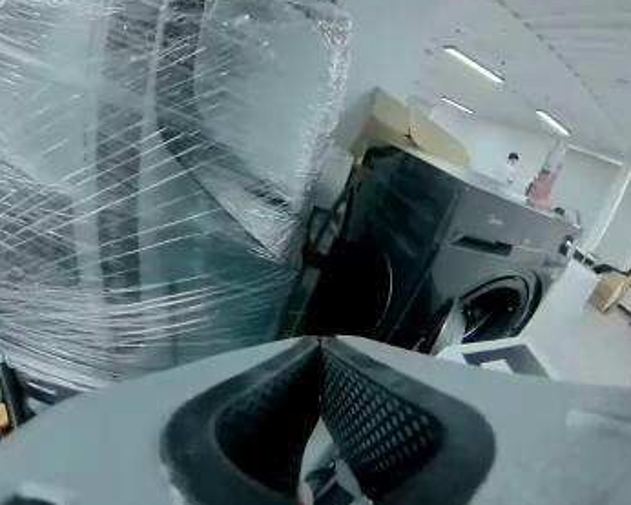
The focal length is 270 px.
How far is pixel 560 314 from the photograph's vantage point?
282.4 centimetres

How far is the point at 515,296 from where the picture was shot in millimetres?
744

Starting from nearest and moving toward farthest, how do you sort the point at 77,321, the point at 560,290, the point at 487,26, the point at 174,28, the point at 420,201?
the point at 174,28
the point at 77,321
the point at 420,201
the point at 487,26
the point at 560,290

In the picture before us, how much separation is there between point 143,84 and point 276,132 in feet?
0.595

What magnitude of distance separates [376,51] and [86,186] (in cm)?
184.3

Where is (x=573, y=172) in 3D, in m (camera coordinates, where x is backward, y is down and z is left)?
(-4.438, -1.483, -5.565)

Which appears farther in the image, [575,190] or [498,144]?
[498,144]

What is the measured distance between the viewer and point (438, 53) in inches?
143.66

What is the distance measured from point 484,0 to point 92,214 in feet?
11.787

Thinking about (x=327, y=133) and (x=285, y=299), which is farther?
(x=285, y=299)

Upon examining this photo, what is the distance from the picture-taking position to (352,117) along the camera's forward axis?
170.7 cm

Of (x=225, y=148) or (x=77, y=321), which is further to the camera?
(x=77, y=321)

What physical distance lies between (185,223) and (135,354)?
280 mm

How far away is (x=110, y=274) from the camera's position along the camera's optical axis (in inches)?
13.69

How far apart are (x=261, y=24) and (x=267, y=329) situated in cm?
52.0

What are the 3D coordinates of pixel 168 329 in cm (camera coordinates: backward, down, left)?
(-43.4, 13.4, 24.4)

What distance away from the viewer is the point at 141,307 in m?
0.393

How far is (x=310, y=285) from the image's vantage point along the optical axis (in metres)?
1.218

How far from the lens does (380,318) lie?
715mm

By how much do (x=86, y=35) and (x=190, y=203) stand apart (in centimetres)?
23.9

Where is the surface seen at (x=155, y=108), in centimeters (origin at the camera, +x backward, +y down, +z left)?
(-26.3, -16.0, 18.7)

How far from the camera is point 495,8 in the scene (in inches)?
73.81

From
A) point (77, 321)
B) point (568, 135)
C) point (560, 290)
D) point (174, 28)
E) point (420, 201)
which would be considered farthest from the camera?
point (568, 135)
